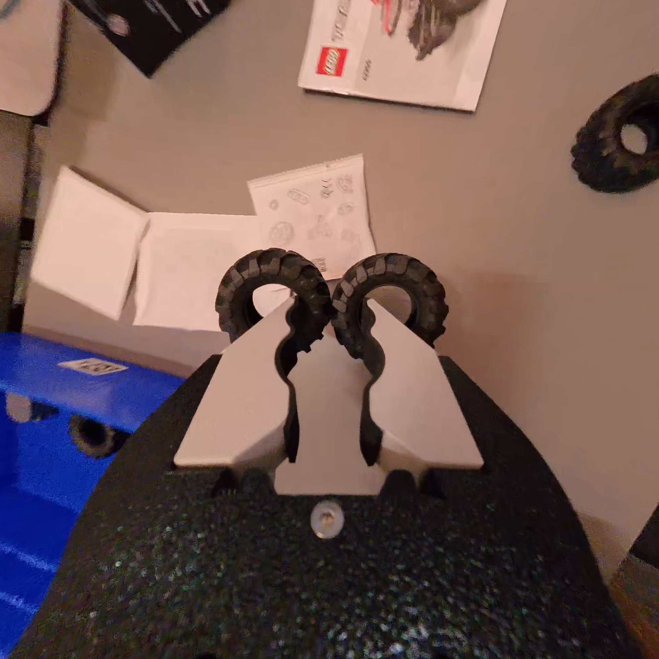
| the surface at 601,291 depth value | 18.9 centimeters |
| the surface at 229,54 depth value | 21.7 centimeters |
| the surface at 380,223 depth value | 21.2 centimeters |
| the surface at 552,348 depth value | 19.9 centimeters |
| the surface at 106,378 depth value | 22.1 centimeters |
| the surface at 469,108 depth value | 18.7 centimeters |
